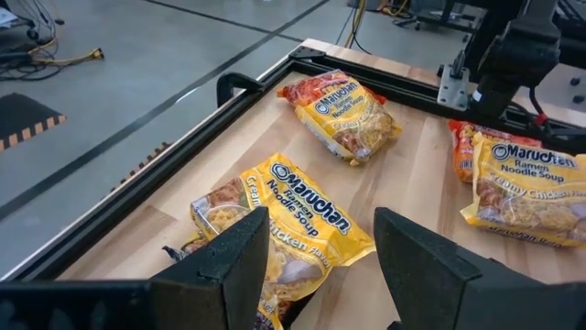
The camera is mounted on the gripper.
Hey, is the yellow Maruchan noodle packet seen at x=527, y=206 within 6.2 inches of your fingertips right now?
1. No
2. Yes
Answer: 1
Say whether the arm needs to shift left or right to align with the orange Maruchan noodle packet seen at x=341, y=111.
1. left
2. right
Answer: 2
